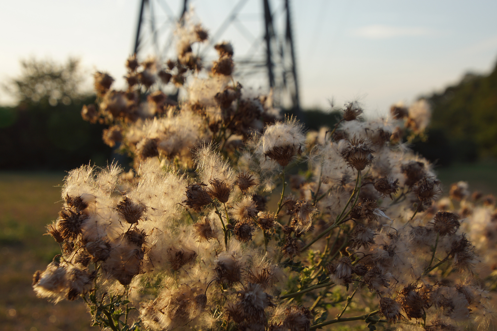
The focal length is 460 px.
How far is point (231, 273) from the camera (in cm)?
21.3
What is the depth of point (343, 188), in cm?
28.4
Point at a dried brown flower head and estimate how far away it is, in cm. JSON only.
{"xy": [411, 302], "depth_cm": 22.0}
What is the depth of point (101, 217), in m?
0.220
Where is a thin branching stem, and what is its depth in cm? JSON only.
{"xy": [341, 214], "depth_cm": 23.5}
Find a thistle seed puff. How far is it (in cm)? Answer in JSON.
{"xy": [283, 141], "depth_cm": 24.6}
